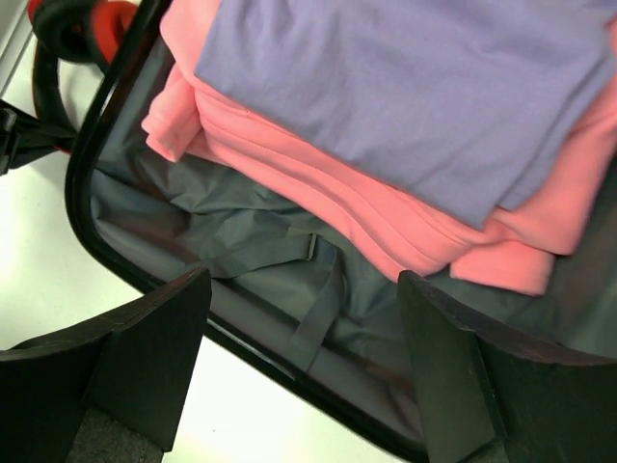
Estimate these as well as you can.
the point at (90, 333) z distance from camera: 8.2 cm
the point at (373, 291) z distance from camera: 34.1 cm
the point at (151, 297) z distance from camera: 10.9 cm
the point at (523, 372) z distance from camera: 5.8 cm
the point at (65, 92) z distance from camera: 47.7 cm
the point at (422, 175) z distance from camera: 26.7 cm
